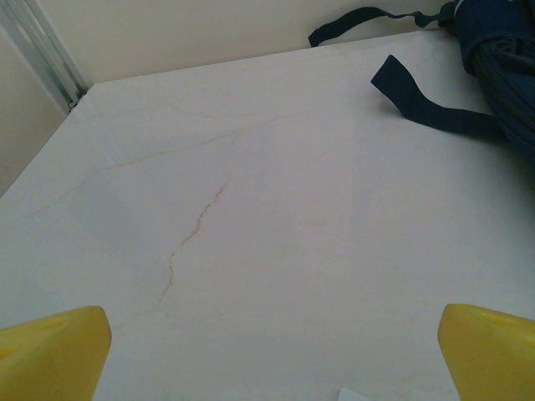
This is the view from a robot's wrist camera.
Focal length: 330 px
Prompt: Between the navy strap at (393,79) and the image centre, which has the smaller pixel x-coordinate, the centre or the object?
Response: The centre.

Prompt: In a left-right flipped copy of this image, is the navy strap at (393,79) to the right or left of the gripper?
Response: Left.

